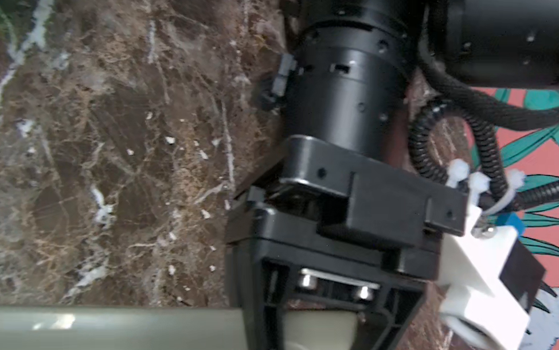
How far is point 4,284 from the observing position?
27.1 centimetres

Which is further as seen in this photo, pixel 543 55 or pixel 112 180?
pixel 112 180

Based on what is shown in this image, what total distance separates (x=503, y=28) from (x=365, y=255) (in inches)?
3.56

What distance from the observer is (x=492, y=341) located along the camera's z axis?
167 millimetres

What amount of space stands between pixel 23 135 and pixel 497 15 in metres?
0.312

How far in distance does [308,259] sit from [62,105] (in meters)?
0.281

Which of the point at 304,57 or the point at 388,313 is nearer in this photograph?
the point at 388,313

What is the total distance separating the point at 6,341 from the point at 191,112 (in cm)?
29.1

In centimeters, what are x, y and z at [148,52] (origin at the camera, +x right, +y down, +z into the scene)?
(-11.6, -10.5, 39.0)

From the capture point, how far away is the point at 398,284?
0.410ft

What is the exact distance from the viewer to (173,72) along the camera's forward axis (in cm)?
39.7

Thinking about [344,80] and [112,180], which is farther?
[112,180]

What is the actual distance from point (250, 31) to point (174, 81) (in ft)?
0.432

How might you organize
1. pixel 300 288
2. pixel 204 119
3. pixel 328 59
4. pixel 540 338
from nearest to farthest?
pixel 300 288, pixel 328 59, pixel 204 119, pixel 540 338

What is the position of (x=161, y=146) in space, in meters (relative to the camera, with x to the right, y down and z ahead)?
(-0.098, -0.022, 0.362)

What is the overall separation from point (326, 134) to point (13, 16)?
0.307 m

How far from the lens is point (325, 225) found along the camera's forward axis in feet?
0.392

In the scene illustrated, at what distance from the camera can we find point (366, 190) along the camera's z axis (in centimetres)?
10.9

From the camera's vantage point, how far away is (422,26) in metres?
0.159

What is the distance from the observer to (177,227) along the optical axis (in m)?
0.343

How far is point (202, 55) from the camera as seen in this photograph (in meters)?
0.425

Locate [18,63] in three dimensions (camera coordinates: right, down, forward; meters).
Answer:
(-0.186, -0.076, 0.326)

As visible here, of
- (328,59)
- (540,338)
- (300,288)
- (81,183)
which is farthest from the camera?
(540,338)
